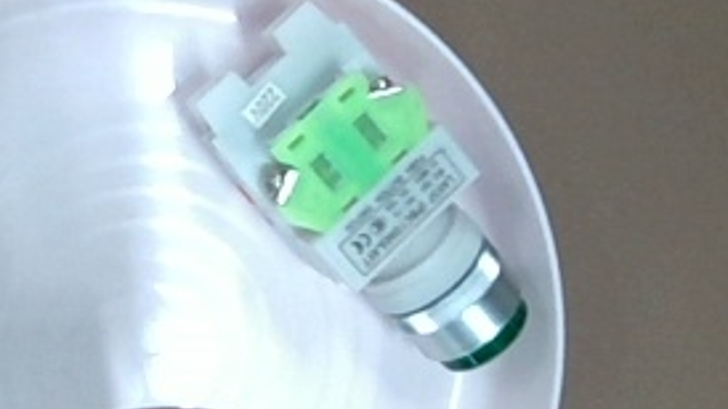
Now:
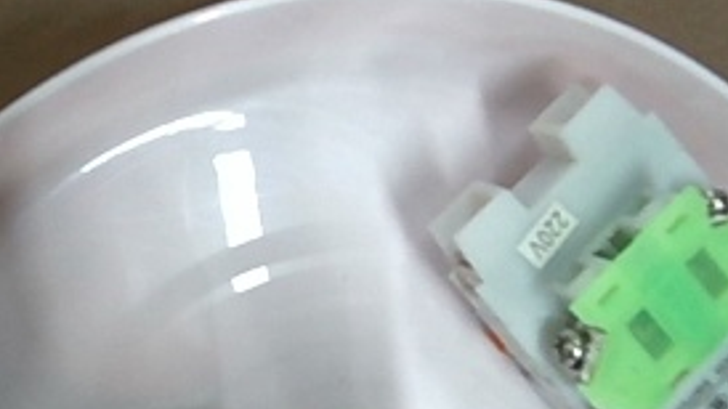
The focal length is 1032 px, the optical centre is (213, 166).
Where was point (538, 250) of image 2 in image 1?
[256, 115]
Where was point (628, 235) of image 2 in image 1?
[316, 103]
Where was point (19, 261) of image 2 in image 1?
out of view
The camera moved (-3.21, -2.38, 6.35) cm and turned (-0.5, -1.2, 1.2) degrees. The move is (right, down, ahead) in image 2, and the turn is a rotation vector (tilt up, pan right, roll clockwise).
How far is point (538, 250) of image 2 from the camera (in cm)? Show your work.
In image 1: (256, 115)
Lens distortion: small
With the camera's turn undone = (256, 115) rotated by (0.5, 1.2, -1.2) degrees = (277, 105)
Shift in x = 277 - 538 = -261 px
Pixels from centre = 277 - 213 = 64 px
Depth = (focal length × move right - pixels from centre × move ahead) / shift = (1032 × (-3.21) - 64 × 6.35) / (-261) = (-3312.72 - 406.4) / (-261) = -3719.12 / (-261) = 14.2 cm
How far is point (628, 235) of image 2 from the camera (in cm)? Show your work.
In image 1: (316, 103)
Lens distortion: small
With the camera's turn undone = (316, 103) rotated by (0.5, 1.2, -1.2) degrees = (337, 91)
Shift in x = 337 - 628 = -291 px
Pixels from centre = 337 - 213 = 124 px
Depth = (focal length × move right - pixels from centre × move ahead) / shift = (1032 × (-3.21) - 124 × 6.35) / (-291) = (-3312.72 - 787.4) / (-291) = -4100.12 / (-291) = 14.1 cm
